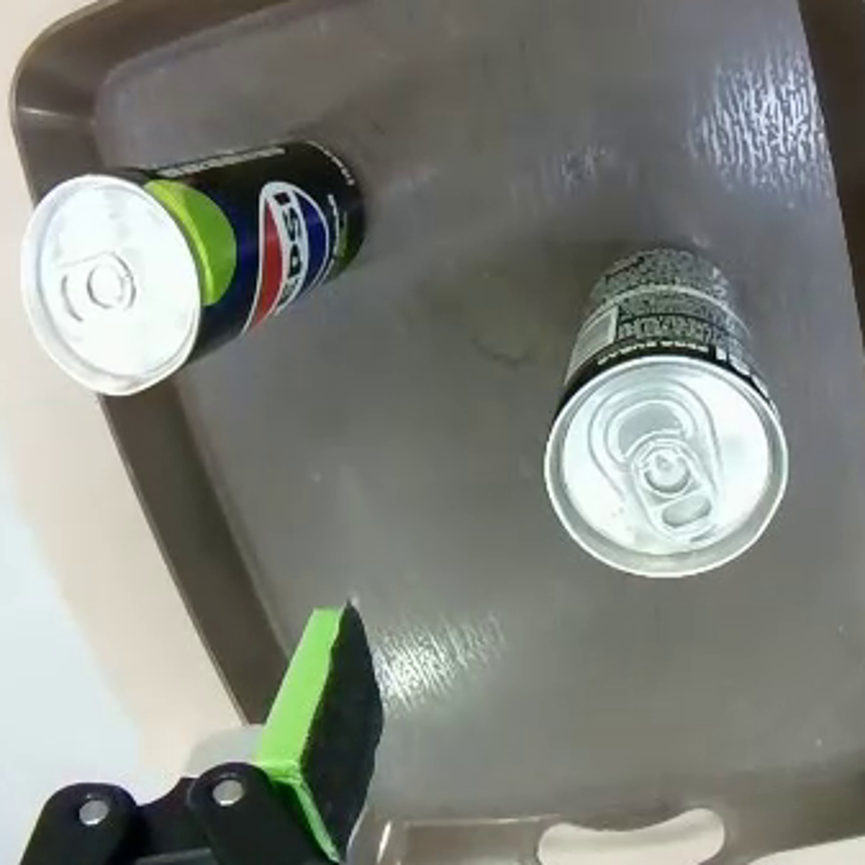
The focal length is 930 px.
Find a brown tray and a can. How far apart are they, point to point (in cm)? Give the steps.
Brown tray: pixel (591, 75), depth ~ 28.7 cm
Can: pixel (666, 458), depth ~ 19.6 cm
Gap across the image ~ 10.8 cm
Depth gap = 28.7 - 19.6 = 9.1 cm
Straight-line distance = sqrt(gap across the image**2 + depth gap**2) = sqrt(10.8**2 + 9.1**2) = 14.1 cm
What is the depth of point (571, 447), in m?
0.197
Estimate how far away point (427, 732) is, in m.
0.378
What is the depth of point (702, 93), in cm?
28.5
